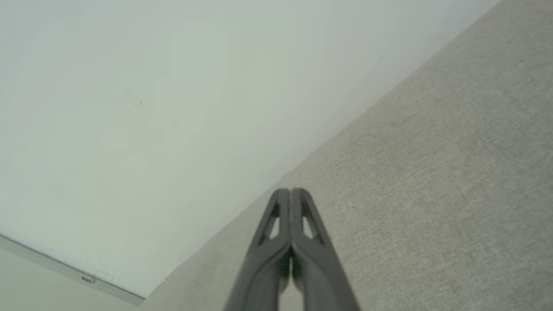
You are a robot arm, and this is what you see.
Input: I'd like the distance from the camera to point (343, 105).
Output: Around 61.6 centimeters.
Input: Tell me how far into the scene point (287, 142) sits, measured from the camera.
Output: The camera is 67.0 centimeters from point (287, 142).
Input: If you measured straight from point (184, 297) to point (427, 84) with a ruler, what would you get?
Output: It comes to 47.6 centimeters.
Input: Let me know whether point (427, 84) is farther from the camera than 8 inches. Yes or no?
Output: yes
